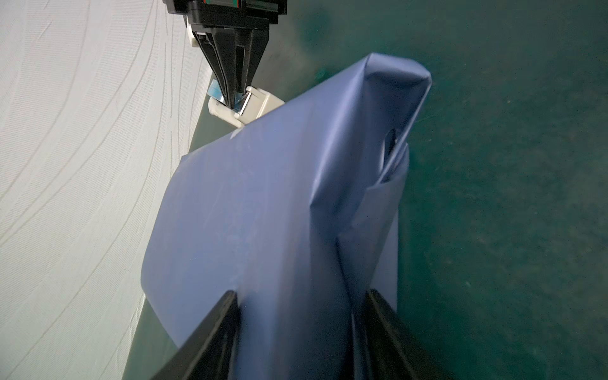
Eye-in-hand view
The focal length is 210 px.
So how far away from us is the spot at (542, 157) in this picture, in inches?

It's 3.8 inches away.

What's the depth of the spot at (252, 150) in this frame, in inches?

Estimated at 4.6 inches.

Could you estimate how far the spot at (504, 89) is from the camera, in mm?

Somewhere near 112 millimeters.

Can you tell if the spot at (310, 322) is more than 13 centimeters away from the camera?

No.

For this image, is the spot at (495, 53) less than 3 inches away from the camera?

No.

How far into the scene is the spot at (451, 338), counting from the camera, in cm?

10.0 centimeters from the camera.

